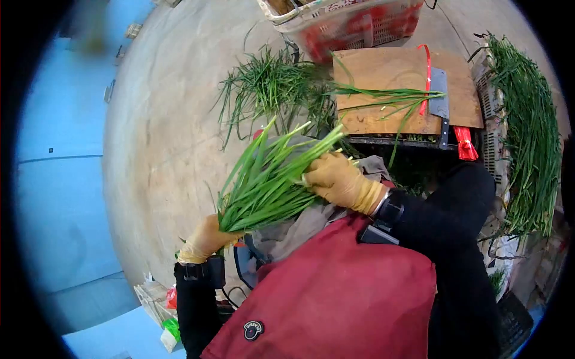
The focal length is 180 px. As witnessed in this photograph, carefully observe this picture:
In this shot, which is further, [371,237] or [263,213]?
[263,213]

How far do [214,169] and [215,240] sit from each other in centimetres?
82.6

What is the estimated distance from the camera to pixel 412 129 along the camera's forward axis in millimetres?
442

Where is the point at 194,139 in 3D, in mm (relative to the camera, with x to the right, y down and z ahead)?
(-684, -279, 1078)

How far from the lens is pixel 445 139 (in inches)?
15.06

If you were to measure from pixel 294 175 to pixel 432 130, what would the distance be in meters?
0.428

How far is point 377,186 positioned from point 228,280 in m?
1.293

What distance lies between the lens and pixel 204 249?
303mm

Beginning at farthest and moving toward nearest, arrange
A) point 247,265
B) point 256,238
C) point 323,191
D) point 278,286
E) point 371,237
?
point 247,265 > point 256,238 > point 323,191 > point 371,237 > point 278,286

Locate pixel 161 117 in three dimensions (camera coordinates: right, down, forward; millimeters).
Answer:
(-1068, -510, 1110)

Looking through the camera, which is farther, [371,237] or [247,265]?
[247,265]

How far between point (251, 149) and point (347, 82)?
14.04 inches

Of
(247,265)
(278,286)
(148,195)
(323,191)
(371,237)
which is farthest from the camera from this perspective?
(148,195)

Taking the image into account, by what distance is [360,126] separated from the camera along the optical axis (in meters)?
0.494

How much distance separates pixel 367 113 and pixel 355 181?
0.294m

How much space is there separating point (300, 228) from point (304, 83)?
701 millimetres

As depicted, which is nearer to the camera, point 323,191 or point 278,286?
point 278,286

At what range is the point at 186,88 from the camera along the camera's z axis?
1.030m

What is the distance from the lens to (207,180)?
1082 mm

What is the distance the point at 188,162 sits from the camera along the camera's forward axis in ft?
3.680

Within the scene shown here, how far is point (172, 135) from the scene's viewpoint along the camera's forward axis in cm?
111.7

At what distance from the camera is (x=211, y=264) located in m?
0.306

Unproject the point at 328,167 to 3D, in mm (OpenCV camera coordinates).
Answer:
(54, -24, 312)
